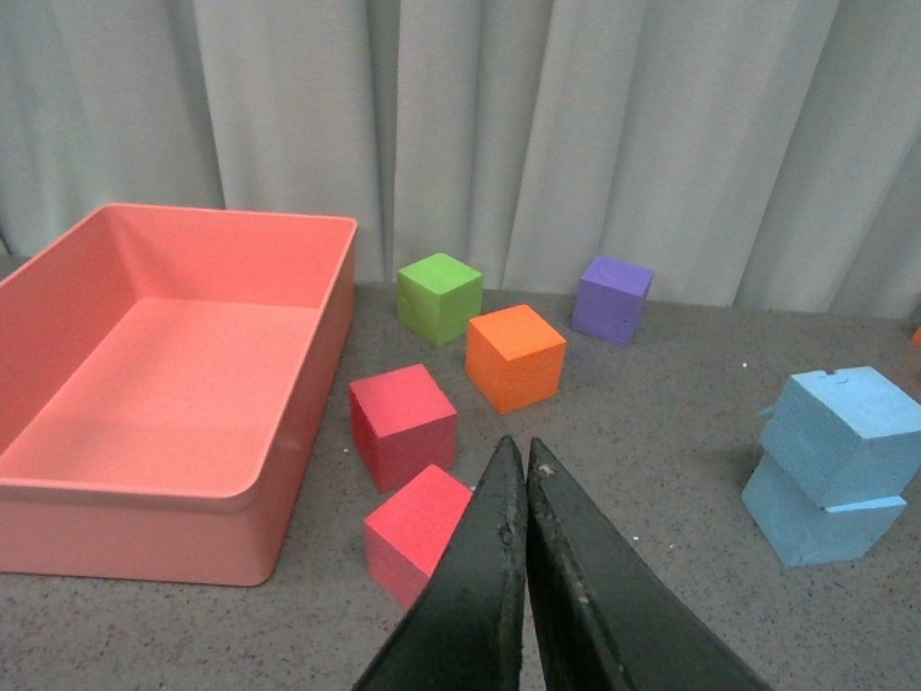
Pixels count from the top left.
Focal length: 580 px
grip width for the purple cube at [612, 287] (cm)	6.3
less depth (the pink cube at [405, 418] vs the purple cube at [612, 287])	pink cube
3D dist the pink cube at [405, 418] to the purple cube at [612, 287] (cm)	26.5
